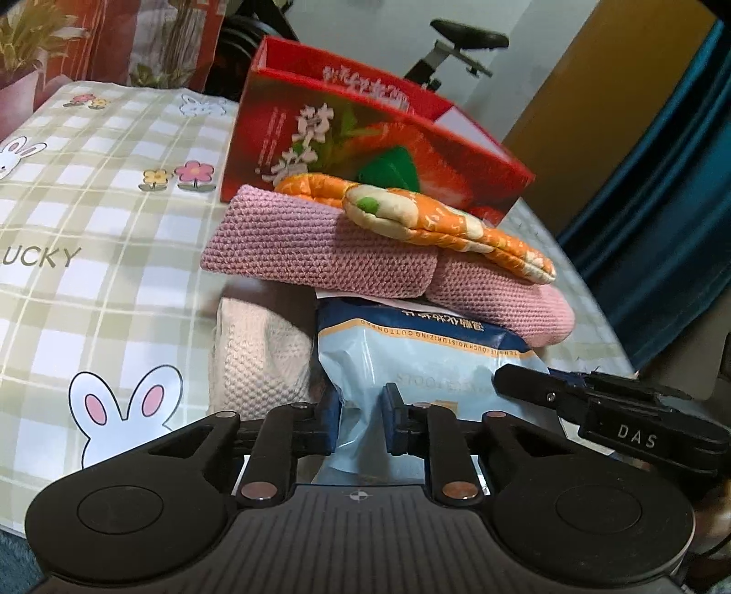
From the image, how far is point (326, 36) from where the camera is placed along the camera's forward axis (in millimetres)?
986

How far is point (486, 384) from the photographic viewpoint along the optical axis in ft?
0.60

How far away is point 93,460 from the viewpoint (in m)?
0.13

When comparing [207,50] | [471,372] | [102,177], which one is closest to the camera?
[471,372]

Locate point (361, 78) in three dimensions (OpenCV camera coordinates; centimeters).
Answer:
(0.2, -32.3, 39.9)

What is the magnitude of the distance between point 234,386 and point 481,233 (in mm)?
159

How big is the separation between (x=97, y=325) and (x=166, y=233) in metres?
0.10

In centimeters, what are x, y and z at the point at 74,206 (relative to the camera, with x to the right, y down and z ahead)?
(-24.7, -8.9, 20.7)

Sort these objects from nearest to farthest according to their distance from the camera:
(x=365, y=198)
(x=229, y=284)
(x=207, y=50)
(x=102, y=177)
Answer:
1. (x=365, y=198)
2. (x=229, y=284)
3. (x=102, y=177)
4. (x=207, y=50)

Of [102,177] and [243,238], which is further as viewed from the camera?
[102,177]

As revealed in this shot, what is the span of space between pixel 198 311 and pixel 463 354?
0.17 meters

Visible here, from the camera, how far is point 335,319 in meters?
0.19

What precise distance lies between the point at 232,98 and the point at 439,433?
1.21 m

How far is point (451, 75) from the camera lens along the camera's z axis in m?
1.08

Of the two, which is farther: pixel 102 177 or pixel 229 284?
pixel 102 177

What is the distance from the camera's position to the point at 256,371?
16.8 cm

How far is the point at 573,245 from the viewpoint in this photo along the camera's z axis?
860mm

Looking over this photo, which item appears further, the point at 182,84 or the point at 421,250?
the point at 182,84

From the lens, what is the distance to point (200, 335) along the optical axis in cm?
20.3

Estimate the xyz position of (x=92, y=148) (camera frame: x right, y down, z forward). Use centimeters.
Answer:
(-29.0, -17.4, 25.4)

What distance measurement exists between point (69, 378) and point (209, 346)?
97 millimetres

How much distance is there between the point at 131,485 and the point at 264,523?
0.03 m

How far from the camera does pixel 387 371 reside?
16.4cm
